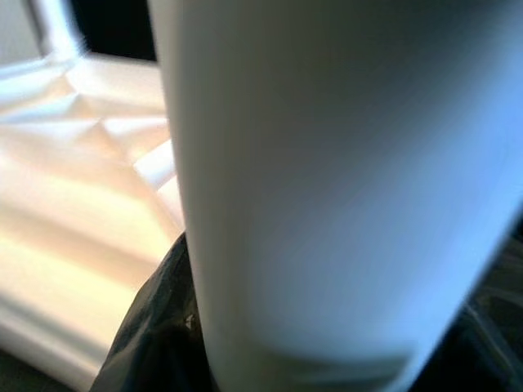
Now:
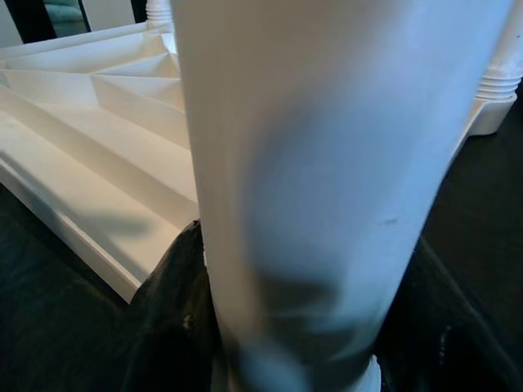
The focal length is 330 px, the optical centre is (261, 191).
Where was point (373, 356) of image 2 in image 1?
out of view
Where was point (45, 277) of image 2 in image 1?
out of view
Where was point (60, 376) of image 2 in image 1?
out of view
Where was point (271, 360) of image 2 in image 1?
out of view
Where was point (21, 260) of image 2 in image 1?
out of view
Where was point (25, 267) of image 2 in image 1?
out of view
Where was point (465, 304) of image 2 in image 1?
on the gripper
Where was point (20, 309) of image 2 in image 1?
out of view
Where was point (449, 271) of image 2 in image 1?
on the gripper
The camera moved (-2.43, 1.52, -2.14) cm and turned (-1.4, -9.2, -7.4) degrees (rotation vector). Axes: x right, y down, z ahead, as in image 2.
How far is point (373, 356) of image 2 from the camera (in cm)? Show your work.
Match in image 1: out of view, so can't triangulate
Depth by eye: about 6.8 cm
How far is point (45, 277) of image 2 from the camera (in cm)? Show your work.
Match in image 1: out of view, so can't triangulate
Depth by eye: about 15.9 cm
